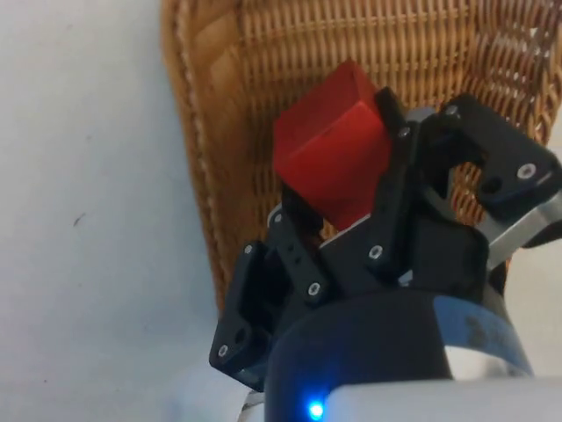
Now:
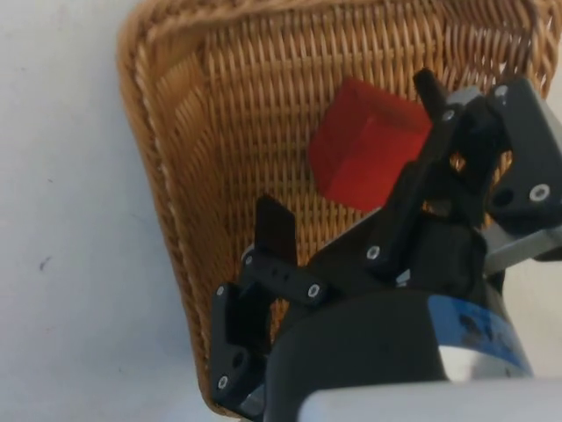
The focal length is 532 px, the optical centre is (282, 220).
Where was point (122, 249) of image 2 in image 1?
[152, 205]
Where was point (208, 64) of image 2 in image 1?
[244, 24]
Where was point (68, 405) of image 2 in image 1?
[93, 356]
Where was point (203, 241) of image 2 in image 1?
[231, 198]
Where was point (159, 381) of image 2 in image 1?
[181, 337]
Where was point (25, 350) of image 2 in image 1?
[55, 300]
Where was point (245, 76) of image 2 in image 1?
[279, 37]
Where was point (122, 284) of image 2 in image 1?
[150, 240]
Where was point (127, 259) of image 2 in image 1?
[156, 216]
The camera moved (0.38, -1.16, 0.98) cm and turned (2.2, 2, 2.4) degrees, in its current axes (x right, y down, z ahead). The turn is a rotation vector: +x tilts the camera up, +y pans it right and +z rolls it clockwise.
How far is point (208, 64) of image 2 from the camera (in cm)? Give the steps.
Match in image 1: (244, 24)
Lens distortion: small
Without the rotation = (244, 24) rotated by (-2.2, -2, -2.4) degrees = (218, 48)
Shift in y = 48 - 64 = -16 px
Pixels from centre = 48 - 220 = -172 px
Depth = (focal length * move down - pixels from centre * move ahead) / shift = (532 * (-1.16) - (-172) * 0.98) / (-16) = (-617.12 - (-168.56)) / (-16) = -448.56 / (-16) = 28.0 cm
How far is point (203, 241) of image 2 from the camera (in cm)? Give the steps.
Match in image 1: (231, 198)
Lens distortion: small
Without the rotation = (231, 198) rotated by (-2.2, -2, -2.4) degrees = (212, 221)
Shift in y = 221 - 241 = -20 px
Pixels from centre = 221 - 220 = 1 px
Depth = (focal length * move down - pixels from centre * move ahead) / shift = (532 * (-1.16) - 1 * 0.98) / (-20) = (-617.12 - 0.98) / (-20) = -618.1 / (-20) = 30.9 cm
